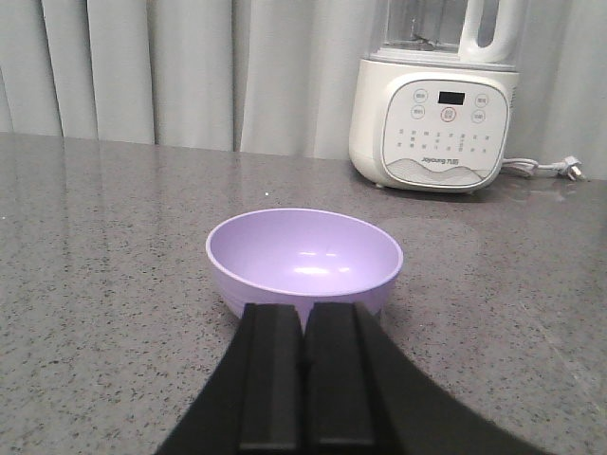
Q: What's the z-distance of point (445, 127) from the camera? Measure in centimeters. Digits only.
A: 56.7
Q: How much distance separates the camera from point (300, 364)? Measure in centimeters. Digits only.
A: 8.7
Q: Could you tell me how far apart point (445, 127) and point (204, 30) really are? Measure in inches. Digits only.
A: 15.5
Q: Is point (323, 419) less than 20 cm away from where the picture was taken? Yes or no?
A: Yes.
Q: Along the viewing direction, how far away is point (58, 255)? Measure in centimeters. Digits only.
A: 40.0
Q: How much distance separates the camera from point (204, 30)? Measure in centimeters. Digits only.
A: 71.5
